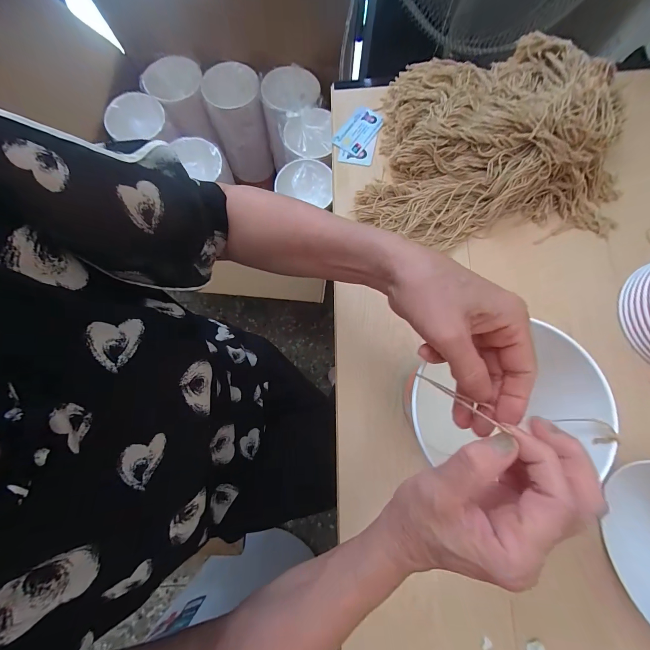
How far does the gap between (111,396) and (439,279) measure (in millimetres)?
334

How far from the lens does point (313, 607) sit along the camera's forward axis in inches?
8.80

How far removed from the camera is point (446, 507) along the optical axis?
173 millimetres

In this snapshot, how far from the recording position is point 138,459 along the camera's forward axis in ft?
0.726

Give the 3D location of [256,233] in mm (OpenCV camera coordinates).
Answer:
(-71, -94, 292)

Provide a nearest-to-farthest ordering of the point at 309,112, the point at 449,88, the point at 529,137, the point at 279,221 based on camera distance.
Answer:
the point at 279,221
the point at 529,137
the point at 449,88
the point at 309,112

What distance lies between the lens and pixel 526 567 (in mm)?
150

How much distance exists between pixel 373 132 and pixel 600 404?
1.561ft

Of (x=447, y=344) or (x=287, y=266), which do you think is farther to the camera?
(x=287, y=266)

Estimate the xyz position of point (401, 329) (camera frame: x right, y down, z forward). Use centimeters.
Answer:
(10.5, 0.6, 38.7)

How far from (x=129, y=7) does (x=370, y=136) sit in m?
0.994

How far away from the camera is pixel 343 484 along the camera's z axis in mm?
362

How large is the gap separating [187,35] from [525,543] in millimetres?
1337

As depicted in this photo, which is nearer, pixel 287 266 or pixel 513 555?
pixel 513 555

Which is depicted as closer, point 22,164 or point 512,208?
point 22,164

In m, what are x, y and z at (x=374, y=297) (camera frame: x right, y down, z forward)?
(0.067, -0.037, 0.382)

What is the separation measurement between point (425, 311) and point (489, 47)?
790mm

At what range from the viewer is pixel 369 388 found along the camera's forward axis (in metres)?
0.402

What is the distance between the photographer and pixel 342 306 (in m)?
0.396

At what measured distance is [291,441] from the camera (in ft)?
1.688

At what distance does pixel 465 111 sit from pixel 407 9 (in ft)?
1.551

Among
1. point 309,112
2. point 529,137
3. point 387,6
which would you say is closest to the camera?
point 529,137

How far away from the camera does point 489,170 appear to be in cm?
39.7
